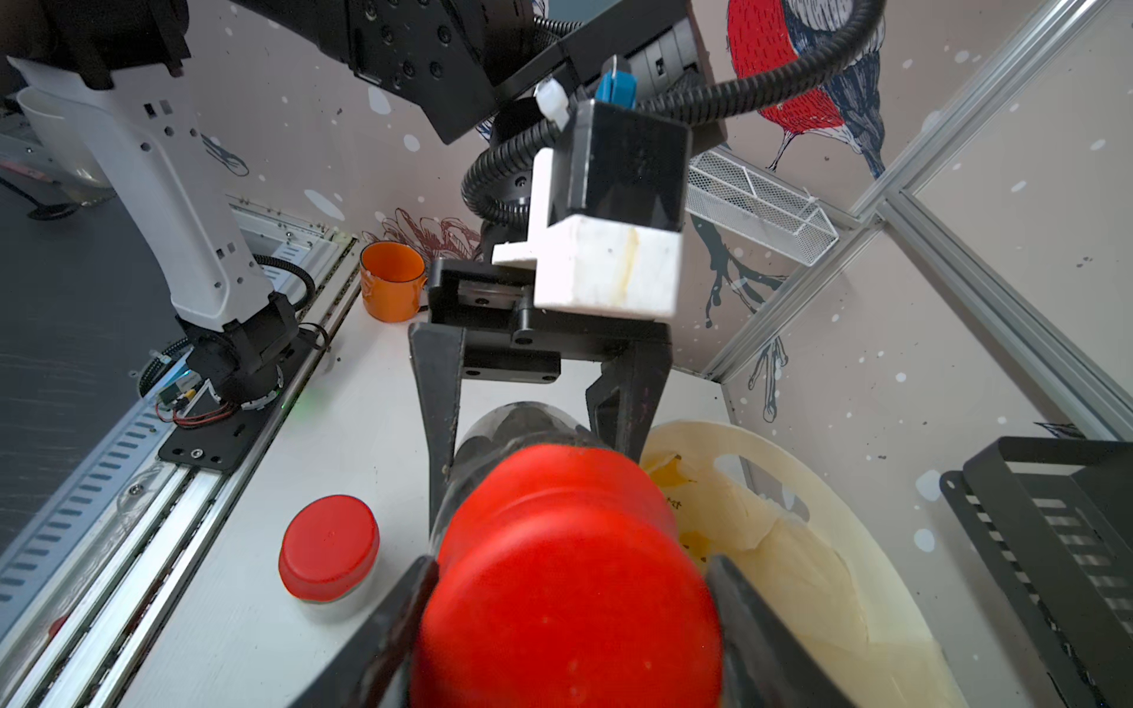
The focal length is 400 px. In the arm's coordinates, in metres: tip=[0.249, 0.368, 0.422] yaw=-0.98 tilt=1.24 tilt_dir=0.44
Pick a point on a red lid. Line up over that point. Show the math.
Red lid: pixel (328, 551)
Where the gripper would land: (571, 576)
Offset right in the picture ≈ -0.081 m
Offset up in the picture ≈ 0.073 m
Picture right, in the arm's axes = (cos(yaw), sin(yaw)) = (cos(-0.98), sin(-0.98)) = (0.557, -0.830)
Picture up, in the arm's axes = (-sin(yaw), cos(yaw)) = (0.830, 0.557)
Move = offset right · picture right + offset up · picture up = -0.081 · (0.557, -0.830) + 0.073 · (0.830, 0.557) = (0.015, 0.108) m
Target = tip + move = (0.249, 0.368) + (0.015, 0.108) = (0.264, 0.476) m
Distance to move = √(0.015² + 0.108²) = 0.109 m
Lined up before the move (within 0.02 m)? 0.109 ≥ 0.02, so no
